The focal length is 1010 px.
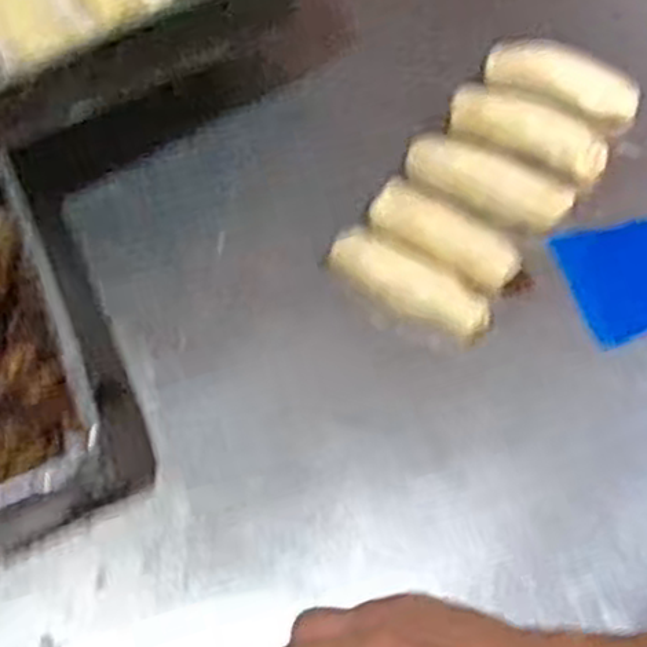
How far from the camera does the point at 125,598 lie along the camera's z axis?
54.3 cm

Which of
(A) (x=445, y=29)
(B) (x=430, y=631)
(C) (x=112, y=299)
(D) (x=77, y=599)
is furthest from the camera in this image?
(A) (x=445, y=29)

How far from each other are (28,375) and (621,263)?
0.357 meters

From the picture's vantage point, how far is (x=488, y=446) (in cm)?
55.8

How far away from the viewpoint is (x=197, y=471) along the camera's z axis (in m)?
0.570

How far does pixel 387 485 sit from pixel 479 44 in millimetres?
322

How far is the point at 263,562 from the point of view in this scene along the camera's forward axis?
546 millimetres

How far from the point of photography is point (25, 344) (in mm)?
589

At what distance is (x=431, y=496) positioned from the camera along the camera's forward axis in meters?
0.550

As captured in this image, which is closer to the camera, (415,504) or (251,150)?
(415,504)

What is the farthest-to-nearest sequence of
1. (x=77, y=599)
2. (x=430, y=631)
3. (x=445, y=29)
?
(x=445, y=29), (x=77, y=599), (x=430, y=631)

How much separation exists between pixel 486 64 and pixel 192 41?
198 mm

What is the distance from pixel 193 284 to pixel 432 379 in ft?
0.523

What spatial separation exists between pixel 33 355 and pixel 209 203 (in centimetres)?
14.3

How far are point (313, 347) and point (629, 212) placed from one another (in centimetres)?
21.7

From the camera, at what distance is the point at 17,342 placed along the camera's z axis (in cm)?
59.0

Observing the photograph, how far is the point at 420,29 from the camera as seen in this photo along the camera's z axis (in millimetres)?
712

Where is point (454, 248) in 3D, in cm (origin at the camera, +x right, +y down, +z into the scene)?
(7.9, -4.5, 60.2)

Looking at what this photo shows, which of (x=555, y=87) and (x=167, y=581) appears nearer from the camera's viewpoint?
(x=167, y=581)

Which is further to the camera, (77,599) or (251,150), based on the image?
(251,150)

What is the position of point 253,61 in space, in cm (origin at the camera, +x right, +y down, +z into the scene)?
(-4.5, -17.1, 65.2)

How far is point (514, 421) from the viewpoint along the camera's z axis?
1.846ft

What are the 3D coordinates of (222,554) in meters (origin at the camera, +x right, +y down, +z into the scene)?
(-0.054, 0.124, 0.549)
